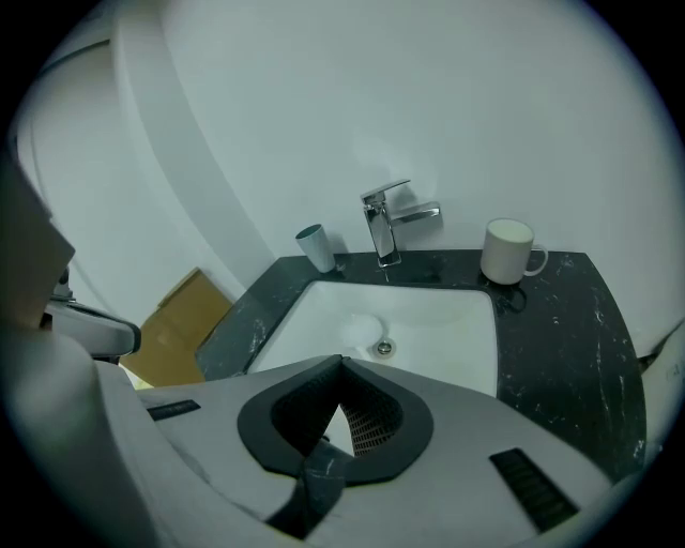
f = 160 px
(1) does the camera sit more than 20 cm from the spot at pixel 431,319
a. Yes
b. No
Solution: a
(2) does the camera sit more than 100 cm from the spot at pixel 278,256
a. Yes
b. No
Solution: b
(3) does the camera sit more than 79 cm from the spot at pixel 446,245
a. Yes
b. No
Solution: b
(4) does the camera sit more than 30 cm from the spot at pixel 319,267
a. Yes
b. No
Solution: a
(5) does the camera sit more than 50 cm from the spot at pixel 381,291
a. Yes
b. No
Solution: b
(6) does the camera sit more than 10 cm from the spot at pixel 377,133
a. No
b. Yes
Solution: b
